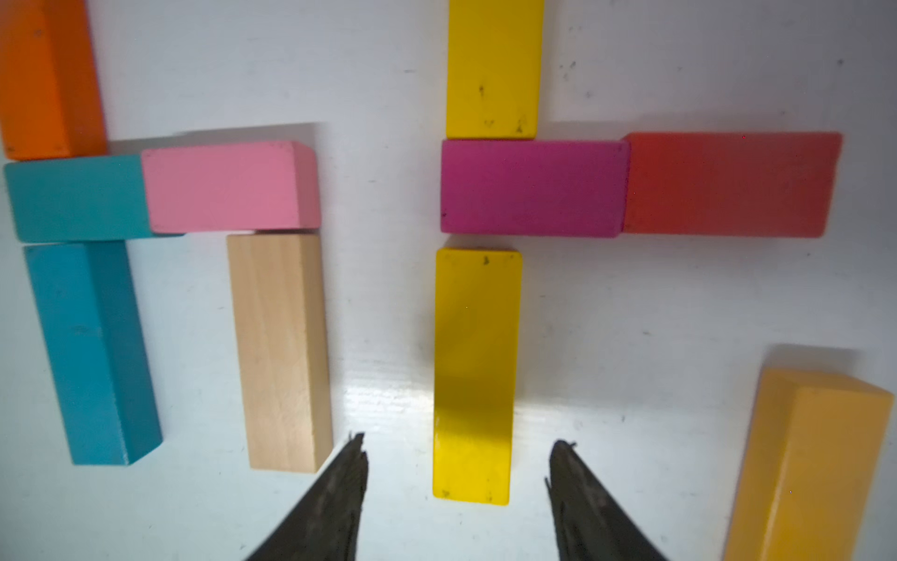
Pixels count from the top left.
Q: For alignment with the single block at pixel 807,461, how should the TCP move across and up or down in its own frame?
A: 4.7 inches right; 0.5 inches down.
